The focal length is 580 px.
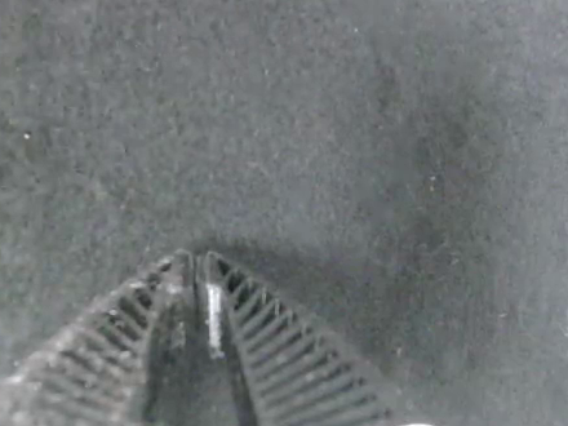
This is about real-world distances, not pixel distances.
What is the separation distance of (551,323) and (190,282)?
9.8 cm

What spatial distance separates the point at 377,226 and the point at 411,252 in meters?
0.01

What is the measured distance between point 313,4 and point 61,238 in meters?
0.08

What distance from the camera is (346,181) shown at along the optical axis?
0.14 m

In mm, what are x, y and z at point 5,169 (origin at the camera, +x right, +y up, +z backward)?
(-57, 9, -119)

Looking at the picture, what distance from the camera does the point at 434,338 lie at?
0.485 ft

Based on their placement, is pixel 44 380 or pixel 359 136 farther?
pixel 359 136

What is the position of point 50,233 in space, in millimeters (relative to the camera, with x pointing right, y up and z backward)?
(-49, -4, -122)

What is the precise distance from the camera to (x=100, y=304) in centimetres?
11.2

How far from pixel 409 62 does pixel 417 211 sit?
3.8 centimetres

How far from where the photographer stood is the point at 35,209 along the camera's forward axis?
0.12 metres

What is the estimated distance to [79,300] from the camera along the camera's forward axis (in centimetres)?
12.3

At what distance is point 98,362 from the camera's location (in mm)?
97

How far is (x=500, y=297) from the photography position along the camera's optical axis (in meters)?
0.15

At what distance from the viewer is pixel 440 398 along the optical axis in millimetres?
149

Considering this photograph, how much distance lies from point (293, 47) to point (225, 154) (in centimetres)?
3.1

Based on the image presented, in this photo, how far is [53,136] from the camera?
12.2 cm

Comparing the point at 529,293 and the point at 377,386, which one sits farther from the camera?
the point at 529,293

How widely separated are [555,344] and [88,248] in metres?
0.12

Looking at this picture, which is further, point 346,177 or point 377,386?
point 346,177

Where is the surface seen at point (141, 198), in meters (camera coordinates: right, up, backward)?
(-0.031, 0.003, -0.127)
